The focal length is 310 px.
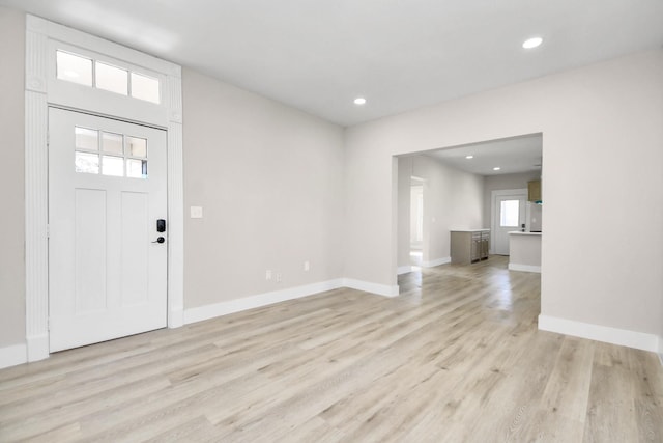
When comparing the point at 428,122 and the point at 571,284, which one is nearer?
the point at 571,284

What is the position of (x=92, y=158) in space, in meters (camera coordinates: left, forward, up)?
(2.22, 2.85, 0.59)

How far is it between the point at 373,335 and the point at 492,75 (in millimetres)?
3110

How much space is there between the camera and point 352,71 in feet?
11.1

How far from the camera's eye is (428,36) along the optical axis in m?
2.72

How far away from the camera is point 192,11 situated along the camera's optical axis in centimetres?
244

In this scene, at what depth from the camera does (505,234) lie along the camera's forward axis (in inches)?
407

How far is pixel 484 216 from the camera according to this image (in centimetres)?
1073

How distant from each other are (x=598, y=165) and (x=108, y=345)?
5.07 m

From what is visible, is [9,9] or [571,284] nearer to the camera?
[9,9]

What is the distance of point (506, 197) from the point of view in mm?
10352

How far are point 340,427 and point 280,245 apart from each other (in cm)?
290

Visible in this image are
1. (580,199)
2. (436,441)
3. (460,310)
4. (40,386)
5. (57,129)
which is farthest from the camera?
(460,310)

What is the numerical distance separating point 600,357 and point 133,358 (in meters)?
4.04

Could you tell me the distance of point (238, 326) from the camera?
3.36 meters

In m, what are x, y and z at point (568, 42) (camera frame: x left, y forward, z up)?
(-2.13, 2.75, 1.61)

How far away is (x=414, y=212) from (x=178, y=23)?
34.3ft

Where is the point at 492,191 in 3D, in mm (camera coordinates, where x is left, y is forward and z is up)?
(-5590, 10609, 1043)

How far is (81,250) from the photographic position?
2764mm

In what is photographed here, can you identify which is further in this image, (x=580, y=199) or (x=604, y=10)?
(x=580, y=199)

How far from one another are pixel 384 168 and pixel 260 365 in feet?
11.3

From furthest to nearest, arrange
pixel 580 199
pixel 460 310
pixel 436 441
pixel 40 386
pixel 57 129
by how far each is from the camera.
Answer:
1. pixel 460 310
2. pixel 580 199
3. pixel 57 129
4. pixel 40 386
5. pixel 436 441

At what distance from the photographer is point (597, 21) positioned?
8.05 ft
